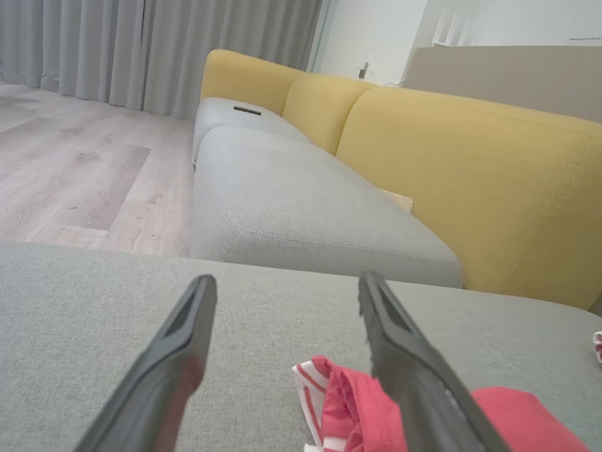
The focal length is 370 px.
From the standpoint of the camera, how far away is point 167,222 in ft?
4.480

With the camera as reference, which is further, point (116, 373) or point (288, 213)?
point (288, 213)

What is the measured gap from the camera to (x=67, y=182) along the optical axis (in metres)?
1.458

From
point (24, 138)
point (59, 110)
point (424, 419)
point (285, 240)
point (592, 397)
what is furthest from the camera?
point (59, 110)

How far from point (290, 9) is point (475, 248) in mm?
3336

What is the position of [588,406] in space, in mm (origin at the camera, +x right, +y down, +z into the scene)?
(282, 176, 348)

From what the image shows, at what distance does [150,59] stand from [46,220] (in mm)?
2676

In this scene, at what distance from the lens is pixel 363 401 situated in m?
0.209

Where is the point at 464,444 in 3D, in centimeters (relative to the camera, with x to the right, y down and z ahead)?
(2.7, 3.5, 5.7)

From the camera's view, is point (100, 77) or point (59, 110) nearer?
point (59, 110)

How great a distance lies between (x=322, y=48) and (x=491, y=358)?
131.79 inches

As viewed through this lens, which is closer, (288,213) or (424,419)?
(424,419)

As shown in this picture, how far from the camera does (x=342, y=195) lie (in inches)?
36.15

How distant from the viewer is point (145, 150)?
87.38 inches

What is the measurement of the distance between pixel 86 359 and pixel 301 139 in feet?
5.265

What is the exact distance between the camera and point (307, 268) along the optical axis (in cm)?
68.1

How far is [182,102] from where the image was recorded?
11.557 ft

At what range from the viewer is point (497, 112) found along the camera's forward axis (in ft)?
3.115

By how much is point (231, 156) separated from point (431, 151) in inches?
22.67

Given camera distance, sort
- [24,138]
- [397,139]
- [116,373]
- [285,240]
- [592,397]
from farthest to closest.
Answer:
[24,138] → [397,139] → [285,240] → [592,397] → [116,373]

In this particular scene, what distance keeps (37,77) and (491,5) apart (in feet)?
11.341

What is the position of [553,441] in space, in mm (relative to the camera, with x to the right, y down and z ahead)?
(159, 135, 221)

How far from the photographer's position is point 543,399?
0.337 m
